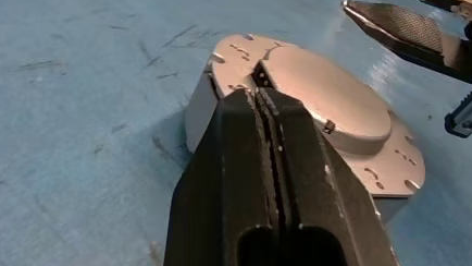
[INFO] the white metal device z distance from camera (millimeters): 154
